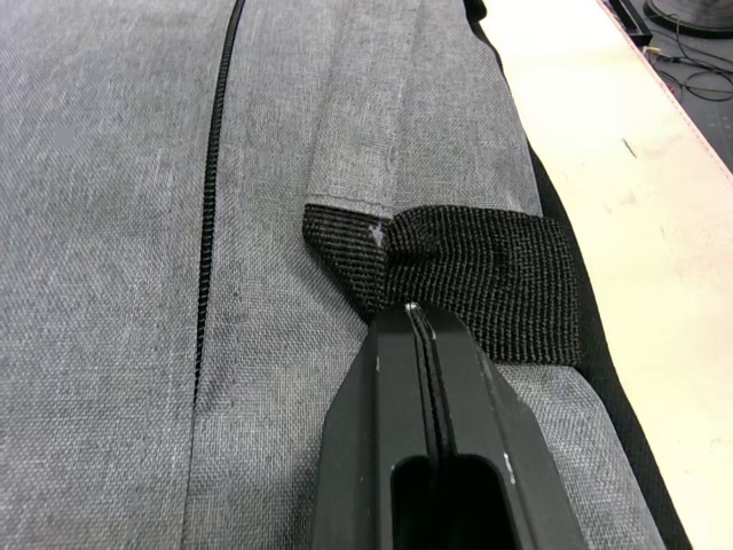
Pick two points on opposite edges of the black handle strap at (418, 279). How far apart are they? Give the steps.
True span: about 5.7 cm
Endpoints: (332, 272), (576, 292)
Span in pixels = sqrt((576 - 332)^2 + (292 - 272)^2) = 245 px
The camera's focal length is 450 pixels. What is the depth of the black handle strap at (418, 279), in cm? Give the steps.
Distance from the camera = focal length * true span / span in pixels = 450 * 5.7 / 245 = 10.5 cm
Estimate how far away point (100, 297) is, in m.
0.089
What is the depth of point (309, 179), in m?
0.112
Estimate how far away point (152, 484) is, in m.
0.074
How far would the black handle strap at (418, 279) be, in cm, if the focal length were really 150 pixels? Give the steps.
Distance from the camera = focal length * true span / span in pixels = 150 * 5.7 / 245 = 3.5 cm
